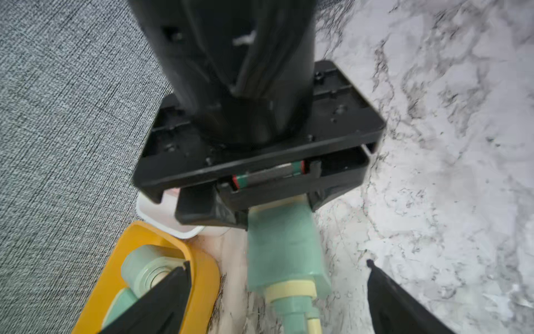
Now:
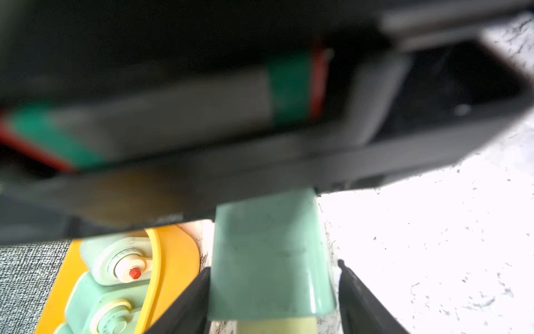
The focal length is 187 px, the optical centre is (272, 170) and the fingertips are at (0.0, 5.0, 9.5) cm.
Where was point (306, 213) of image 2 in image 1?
[307, 218]
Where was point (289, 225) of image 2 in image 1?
[296, 227]
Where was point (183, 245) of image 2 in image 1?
[208, 264]
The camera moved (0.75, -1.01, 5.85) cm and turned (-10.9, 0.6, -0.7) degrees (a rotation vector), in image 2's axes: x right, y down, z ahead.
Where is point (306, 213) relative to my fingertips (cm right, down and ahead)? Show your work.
Match in image 1: (307, 218)
Lens distortion: small, but non-square pixels can throw off triangulation
Depth ≈ 8.0 cm
Right of the camera = (x - centre x) * depth / focal length = (306 - 272) * 8.0 / 187 = 1.5 cm
Down from the camera = (y - centre y) * depth / focal length = (213 - 170) * 8.0 / 187 = 1.8 cm
Offset = (right, down, depth) - fingertips = (1.5, 1.8, 8.0) - (0.0, 5.0, 9.5) = (1.5, -3.2, -1.5) cm
Between the fingers? no
